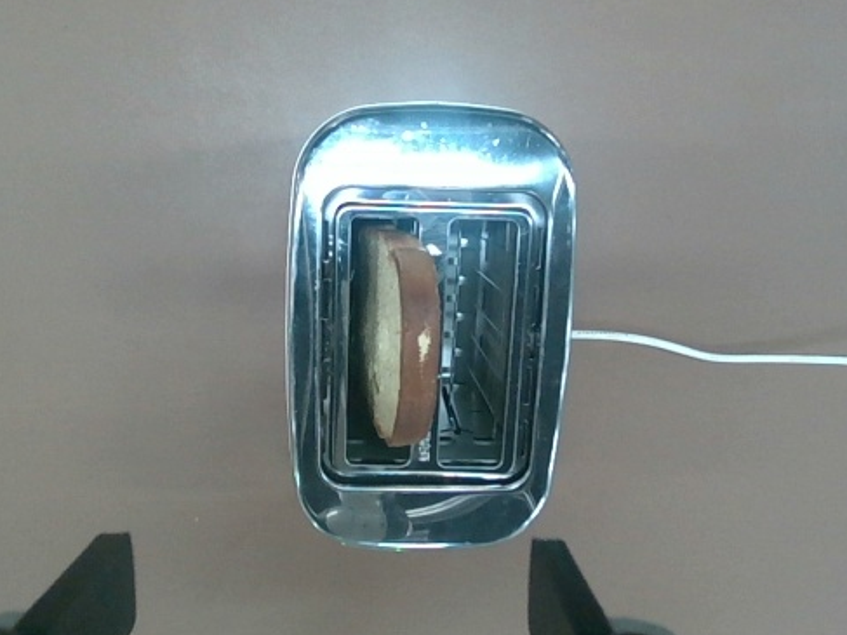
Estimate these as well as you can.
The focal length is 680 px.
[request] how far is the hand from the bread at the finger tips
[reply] 15.7 centimeters
